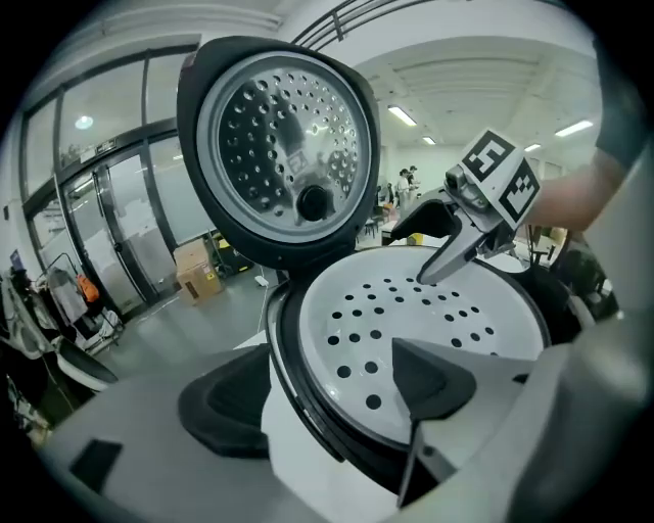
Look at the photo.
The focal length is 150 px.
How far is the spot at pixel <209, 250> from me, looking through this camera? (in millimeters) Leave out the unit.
2063
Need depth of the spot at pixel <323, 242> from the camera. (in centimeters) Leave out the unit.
20.6
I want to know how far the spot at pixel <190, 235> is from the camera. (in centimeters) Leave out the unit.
202.7
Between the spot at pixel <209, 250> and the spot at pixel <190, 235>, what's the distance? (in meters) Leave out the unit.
0.509
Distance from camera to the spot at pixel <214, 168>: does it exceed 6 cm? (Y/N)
Y
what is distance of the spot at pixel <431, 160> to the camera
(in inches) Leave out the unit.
160.1
